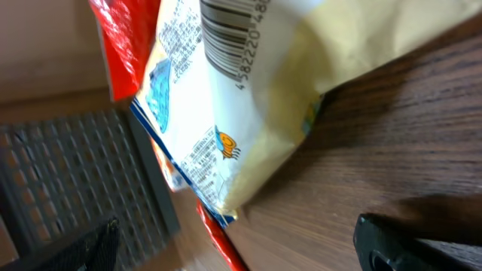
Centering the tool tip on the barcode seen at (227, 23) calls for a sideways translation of 2 millimeters to the left.
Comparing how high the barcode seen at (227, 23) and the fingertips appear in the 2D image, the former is higher.
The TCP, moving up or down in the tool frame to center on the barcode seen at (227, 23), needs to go 71 millimeters up.
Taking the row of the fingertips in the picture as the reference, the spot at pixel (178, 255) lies below it.
